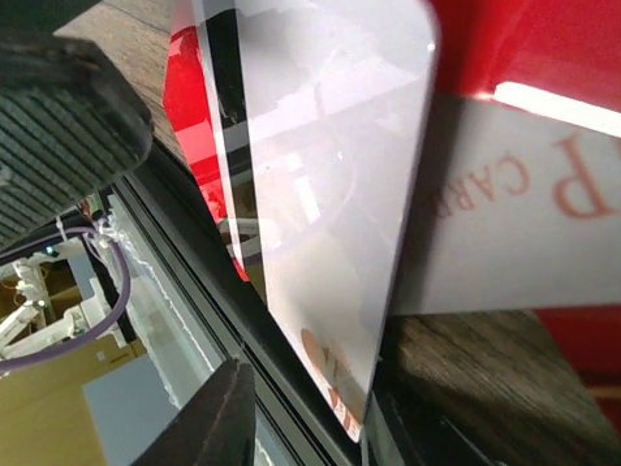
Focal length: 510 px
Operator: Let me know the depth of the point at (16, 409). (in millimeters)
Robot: 3623
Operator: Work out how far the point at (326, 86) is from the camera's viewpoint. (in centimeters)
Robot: 5.8
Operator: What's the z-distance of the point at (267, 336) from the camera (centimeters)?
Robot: 14.9
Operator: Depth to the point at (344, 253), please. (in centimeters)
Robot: 7.3
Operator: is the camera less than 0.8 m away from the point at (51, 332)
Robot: No.
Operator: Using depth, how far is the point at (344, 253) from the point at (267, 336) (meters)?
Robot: 0.083
